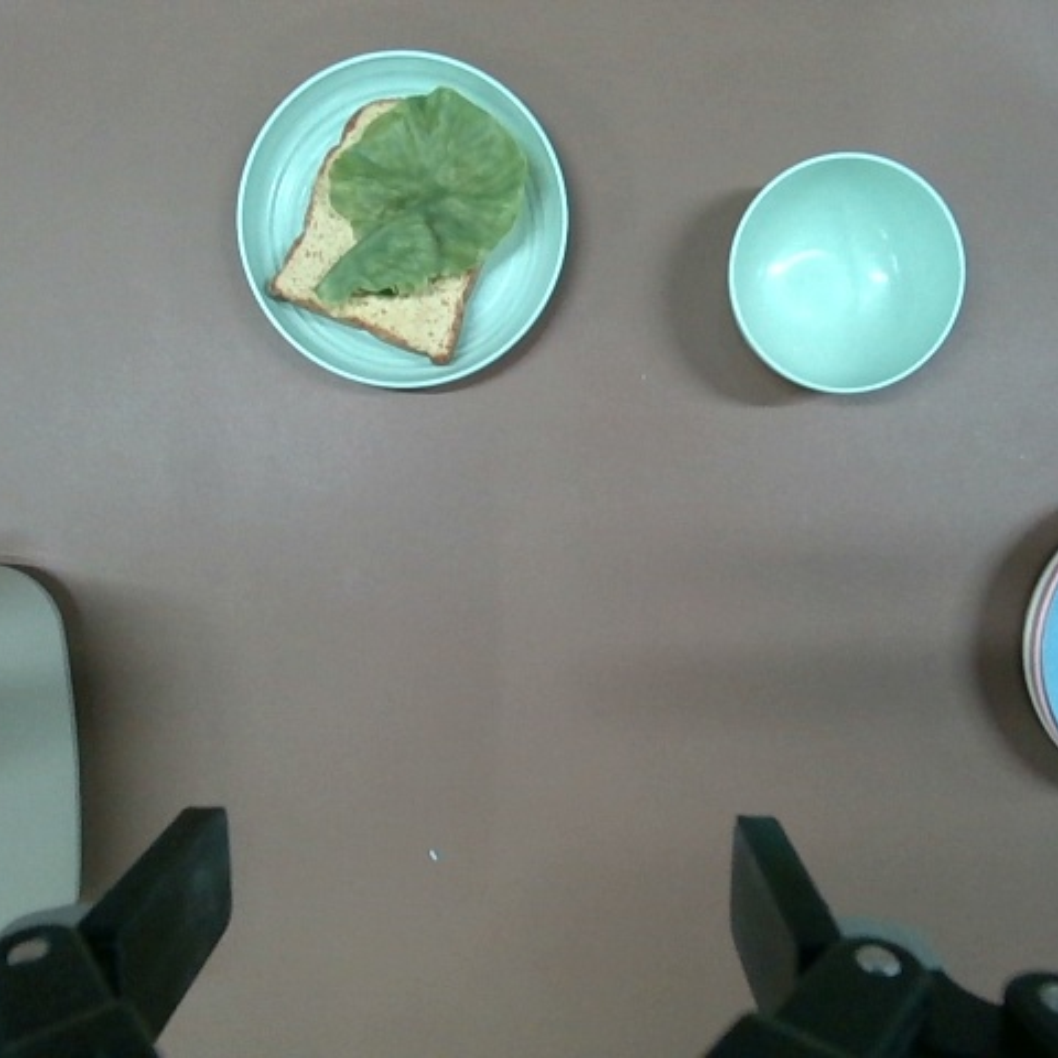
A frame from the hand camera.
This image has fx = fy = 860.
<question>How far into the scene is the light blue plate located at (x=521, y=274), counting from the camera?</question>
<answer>about 52.6 cm</answer>
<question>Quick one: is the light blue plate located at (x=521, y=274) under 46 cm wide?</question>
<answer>yes</answer>
